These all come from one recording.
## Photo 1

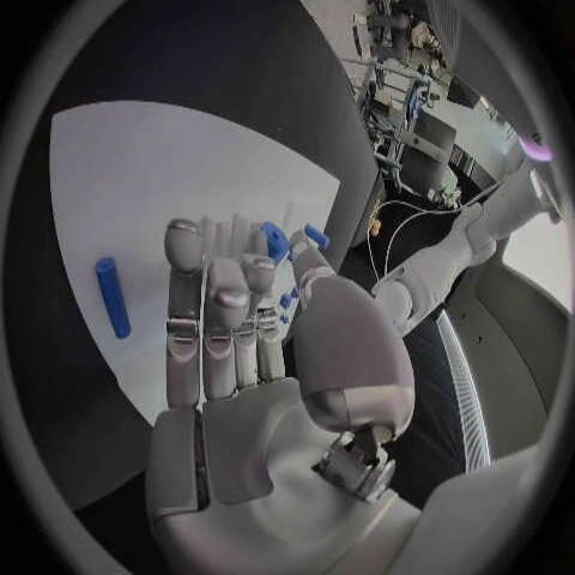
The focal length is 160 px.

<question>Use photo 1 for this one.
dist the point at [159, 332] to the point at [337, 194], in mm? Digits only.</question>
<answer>356</answer>
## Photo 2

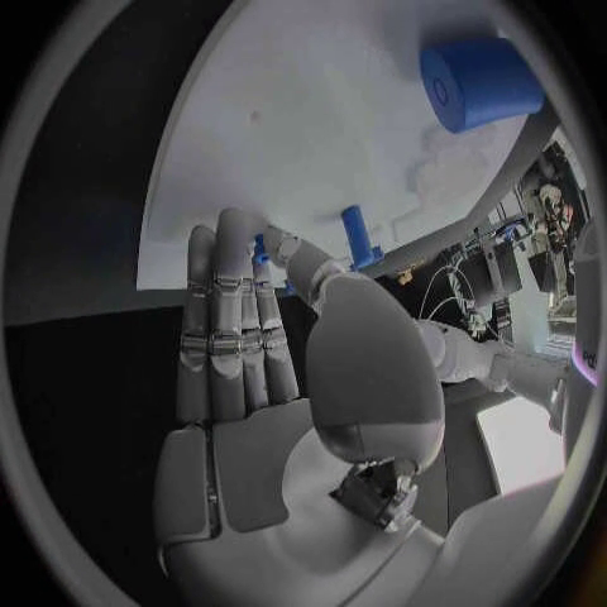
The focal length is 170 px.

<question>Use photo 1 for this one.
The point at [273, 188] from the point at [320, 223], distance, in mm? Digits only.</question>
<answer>163</answer>
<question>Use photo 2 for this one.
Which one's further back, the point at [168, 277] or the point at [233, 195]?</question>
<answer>point at [168, 277]</answer>
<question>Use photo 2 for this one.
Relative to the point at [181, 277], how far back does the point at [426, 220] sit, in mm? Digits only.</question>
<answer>46</answer>
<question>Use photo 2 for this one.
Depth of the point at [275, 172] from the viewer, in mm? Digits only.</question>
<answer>76</answer>
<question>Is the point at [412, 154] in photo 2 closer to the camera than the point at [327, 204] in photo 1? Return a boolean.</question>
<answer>True</answer>
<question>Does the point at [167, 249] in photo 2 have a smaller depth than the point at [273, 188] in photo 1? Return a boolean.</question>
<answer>True</answer>
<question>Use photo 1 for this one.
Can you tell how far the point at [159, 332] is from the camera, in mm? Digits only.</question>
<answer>127</answer>
